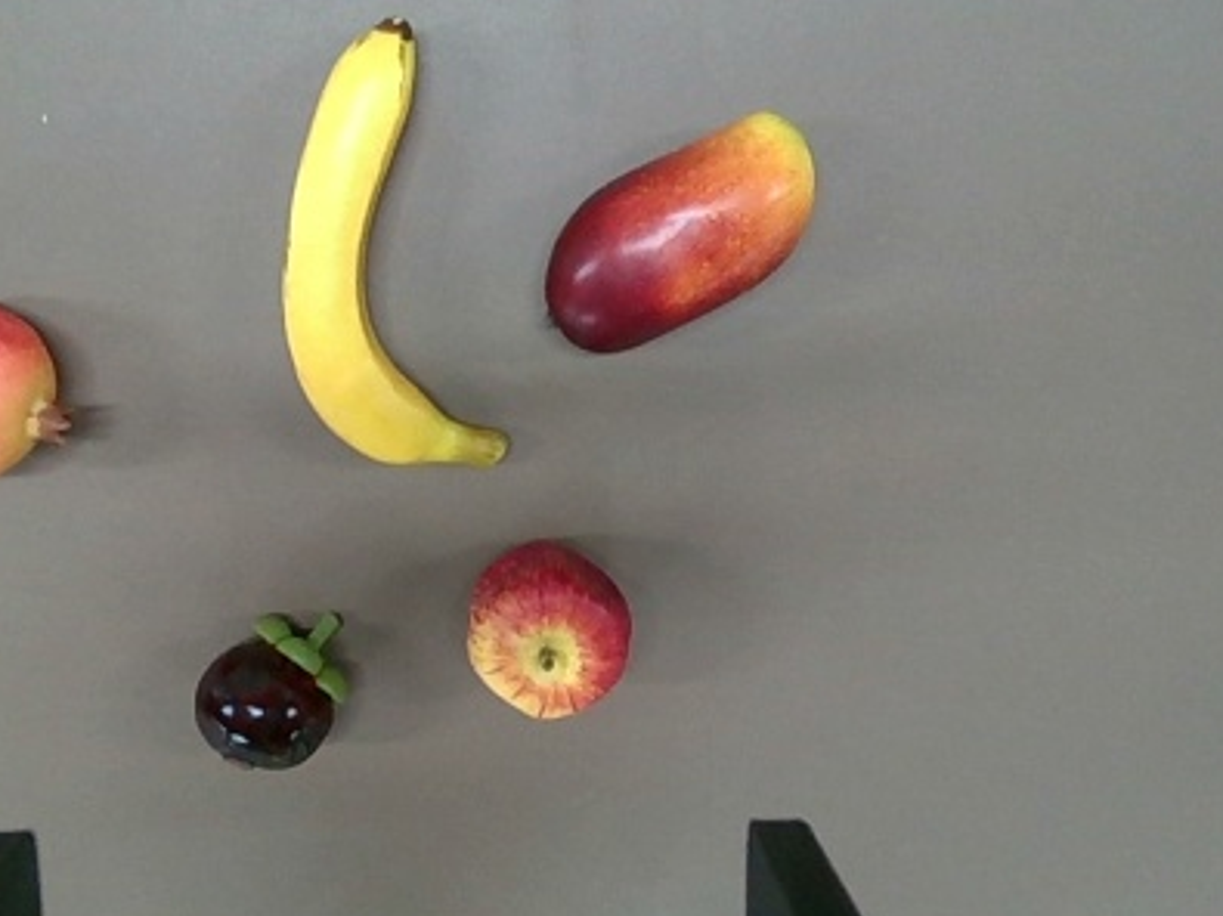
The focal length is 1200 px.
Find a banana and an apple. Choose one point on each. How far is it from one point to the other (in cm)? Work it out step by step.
Banana: at (360, 394), depth ~ 50.3 cm
Apple: at (546, 611), depth ~ 50.8 cm
Gap across the image ~ 12.0 cm
Depth gap = 50.8 - 50.3 = 0.5 cm
Total distance = sqrt(gap across the image**2 + depth gap**2) = sqrt(12.0**2 + 0.5**2) = 12.0 cm
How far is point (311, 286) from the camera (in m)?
0.488
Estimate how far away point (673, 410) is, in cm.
53.6
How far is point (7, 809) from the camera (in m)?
0.596
